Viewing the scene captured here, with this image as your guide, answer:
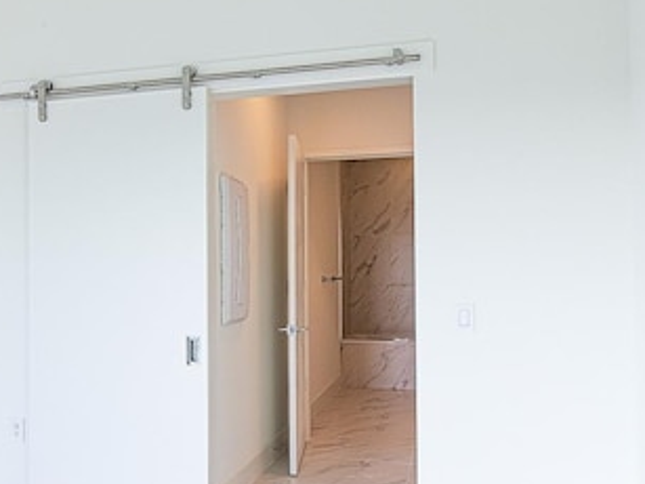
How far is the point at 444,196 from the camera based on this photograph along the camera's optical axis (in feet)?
10.7

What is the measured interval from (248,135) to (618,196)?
216 centimetres

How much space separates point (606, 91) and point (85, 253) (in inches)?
92.1

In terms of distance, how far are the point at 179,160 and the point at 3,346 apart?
1347 millimetres

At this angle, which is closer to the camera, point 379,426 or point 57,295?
point 57,295

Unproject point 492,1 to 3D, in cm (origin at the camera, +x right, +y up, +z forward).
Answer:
(68, 99, 327)

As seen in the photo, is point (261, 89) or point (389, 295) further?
point (389, 295)

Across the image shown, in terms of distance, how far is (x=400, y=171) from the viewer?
9.22 metres

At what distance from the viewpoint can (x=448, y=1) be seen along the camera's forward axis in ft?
10.8

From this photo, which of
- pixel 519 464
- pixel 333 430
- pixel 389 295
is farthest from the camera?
pixel 389 295

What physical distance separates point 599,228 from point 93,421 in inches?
93.1

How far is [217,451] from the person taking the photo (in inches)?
144

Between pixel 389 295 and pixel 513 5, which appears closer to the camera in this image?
pixel 513 5

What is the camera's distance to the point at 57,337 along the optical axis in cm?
347

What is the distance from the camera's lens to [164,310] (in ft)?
11.1

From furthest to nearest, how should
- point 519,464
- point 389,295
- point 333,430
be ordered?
point 389,295, point 333,430, point 519,464

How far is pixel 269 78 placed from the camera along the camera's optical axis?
134 inches

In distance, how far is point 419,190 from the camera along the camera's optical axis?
10.7ft

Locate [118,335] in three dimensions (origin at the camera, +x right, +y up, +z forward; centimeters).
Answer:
(-97, -45, 342)

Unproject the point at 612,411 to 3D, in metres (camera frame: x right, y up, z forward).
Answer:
(1.11, -0.67, 3.11)

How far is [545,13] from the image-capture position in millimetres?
3231

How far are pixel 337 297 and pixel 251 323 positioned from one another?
11.6ft

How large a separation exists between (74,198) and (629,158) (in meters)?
2.39
